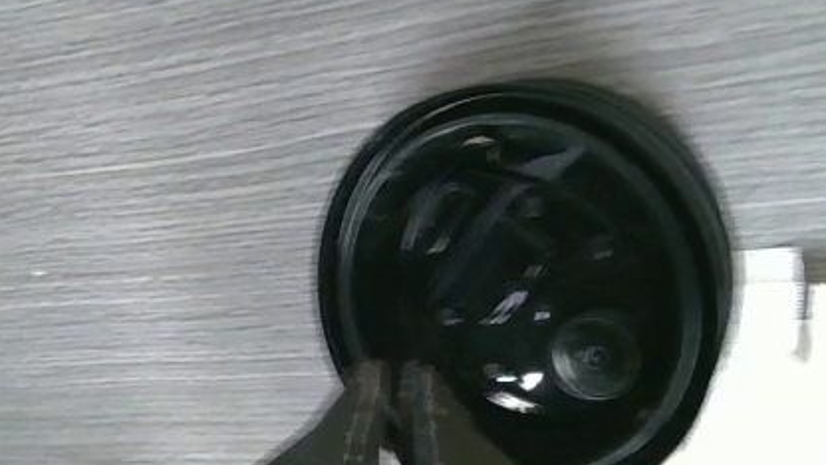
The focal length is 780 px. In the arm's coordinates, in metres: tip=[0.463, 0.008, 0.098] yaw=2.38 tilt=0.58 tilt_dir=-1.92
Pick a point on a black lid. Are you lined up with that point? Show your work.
Black lid: at (529, 239)
Spot straight below the gripper: (426, 337)
Gap right in the image ≈ 0.022 m
Gap up in the image ≈ 0.024 m
Image right, in the arm's axes = (cos(yaw), sin(yaw)) = (cos(2.38), sin(2.38)) = (-0.724, 0.690)
Image up, in the arm's axes = (-sin(yaw), cos(yaw)) = (-0.690, -0.724)
Move = gap right * image right + gap up * image up = 0.022 * (-0.724, 0.690) + 0.024 * (-0.690, -0.724) = (-0.032, -0.002) m
Goal = tip + move = (0.463, 0.008) + (-0.032, -0.002) = (0.431, 0.006) m
Length of the move = sqrt((-0.032)^2 + (-0.002)^2) = 0.032 m
Lined up (within 0.02 m)? 0.032 >= 0.02, so no
